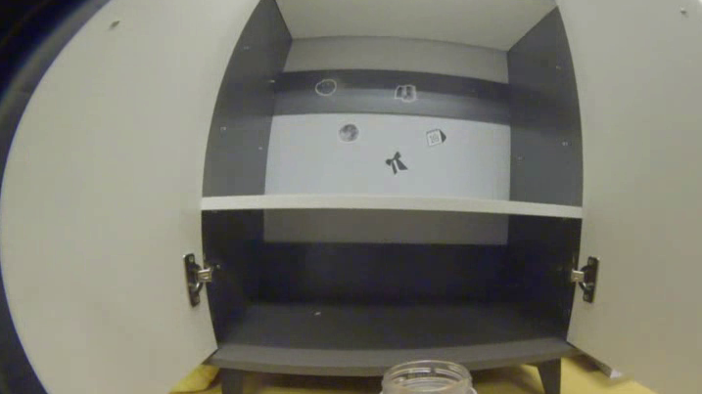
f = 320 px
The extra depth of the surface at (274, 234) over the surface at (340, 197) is 26.4 cm.
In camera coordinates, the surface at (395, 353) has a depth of 34.4 cm.
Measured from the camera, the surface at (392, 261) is 57.7 cm away.
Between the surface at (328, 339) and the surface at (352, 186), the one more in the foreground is the surface at (328, 339).
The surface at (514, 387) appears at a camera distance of 37.2 cm.
